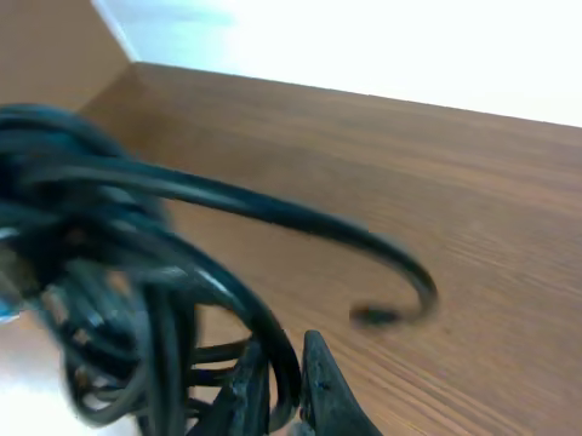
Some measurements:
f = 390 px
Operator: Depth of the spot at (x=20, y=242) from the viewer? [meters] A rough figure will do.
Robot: 0.12
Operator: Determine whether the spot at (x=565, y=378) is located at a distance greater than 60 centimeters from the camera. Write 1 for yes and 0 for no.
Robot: 0
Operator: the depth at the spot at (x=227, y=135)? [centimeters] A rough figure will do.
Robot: 72
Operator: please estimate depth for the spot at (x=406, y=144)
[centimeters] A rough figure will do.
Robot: 58
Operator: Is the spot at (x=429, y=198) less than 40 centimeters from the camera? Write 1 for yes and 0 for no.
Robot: 0
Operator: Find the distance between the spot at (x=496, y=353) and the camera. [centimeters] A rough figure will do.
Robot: 38
